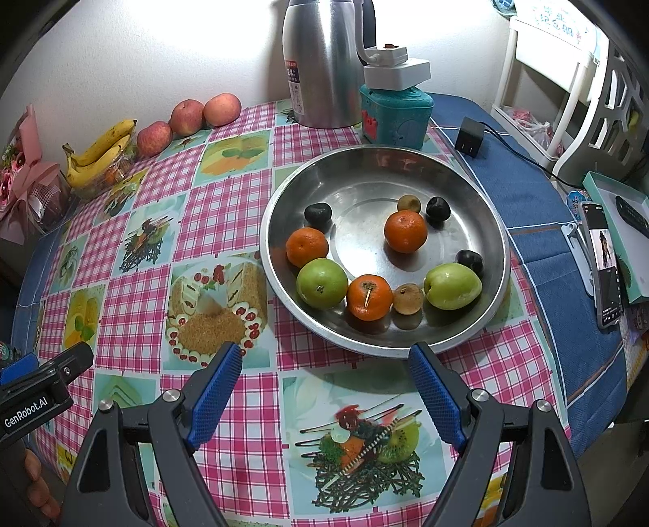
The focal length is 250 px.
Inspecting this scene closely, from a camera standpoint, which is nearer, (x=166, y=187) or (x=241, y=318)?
(x=241, y=318)

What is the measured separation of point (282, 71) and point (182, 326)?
481 mm

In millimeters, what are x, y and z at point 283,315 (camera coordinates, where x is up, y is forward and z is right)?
(-32, 210, -35)

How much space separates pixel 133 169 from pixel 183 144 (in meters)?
0.134

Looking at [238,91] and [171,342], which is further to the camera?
[238,91]

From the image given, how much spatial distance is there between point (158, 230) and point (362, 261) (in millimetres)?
265

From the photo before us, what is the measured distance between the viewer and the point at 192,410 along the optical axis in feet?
0.206

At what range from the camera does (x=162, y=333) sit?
21.0cm

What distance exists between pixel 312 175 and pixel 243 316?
0.532ft

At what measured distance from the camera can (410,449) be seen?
142 mm

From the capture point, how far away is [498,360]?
0.168 meters

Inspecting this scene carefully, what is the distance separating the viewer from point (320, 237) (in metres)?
0.209

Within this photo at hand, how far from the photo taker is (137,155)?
0.381 metres

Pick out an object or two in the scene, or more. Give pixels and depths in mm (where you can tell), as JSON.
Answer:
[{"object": "steel thermos jug", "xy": [320, 61]}, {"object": "steel tray", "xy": [364, 170], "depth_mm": 267}, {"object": "charger", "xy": [470, 138], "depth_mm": 269}, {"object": "teal box", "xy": [395, 114], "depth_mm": 236}, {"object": "phone", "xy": [605, 264]}]

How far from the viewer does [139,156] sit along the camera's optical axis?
0.390 metres

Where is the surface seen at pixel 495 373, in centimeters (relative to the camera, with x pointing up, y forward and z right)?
(-8.0, 16.2, 14.6)

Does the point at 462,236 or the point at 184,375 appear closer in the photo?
the point at 184,375

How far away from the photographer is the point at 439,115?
13.89 inches
